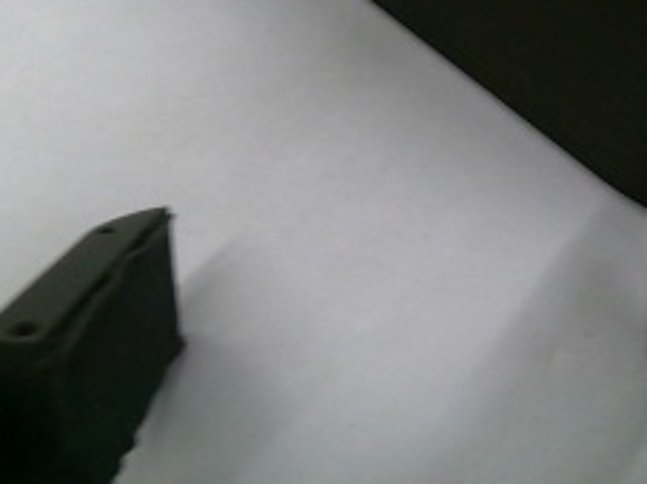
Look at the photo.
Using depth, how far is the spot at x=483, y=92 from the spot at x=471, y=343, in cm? 5.0
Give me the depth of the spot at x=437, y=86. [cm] 12.1
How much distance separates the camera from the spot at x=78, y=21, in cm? 13.3
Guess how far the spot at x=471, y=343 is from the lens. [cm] 10.0
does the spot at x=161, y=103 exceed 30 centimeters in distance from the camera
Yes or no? No
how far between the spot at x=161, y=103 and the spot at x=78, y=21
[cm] 3.0
